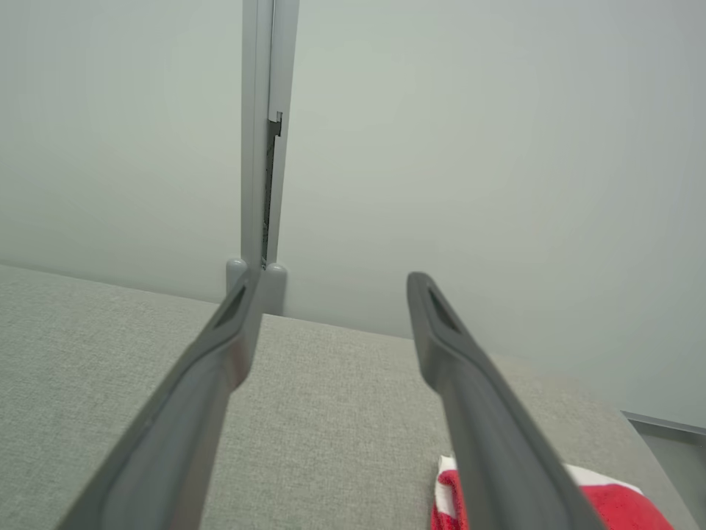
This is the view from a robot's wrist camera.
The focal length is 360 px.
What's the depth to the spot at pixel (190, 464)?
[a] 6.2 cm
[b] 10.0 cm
a
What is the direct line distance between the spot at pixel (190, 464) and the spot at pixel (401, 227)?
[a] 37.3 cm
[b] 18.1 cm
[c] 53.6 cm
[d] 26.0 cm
c
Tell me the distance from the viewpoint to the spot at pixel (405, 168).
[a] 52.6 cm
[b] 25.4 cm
a
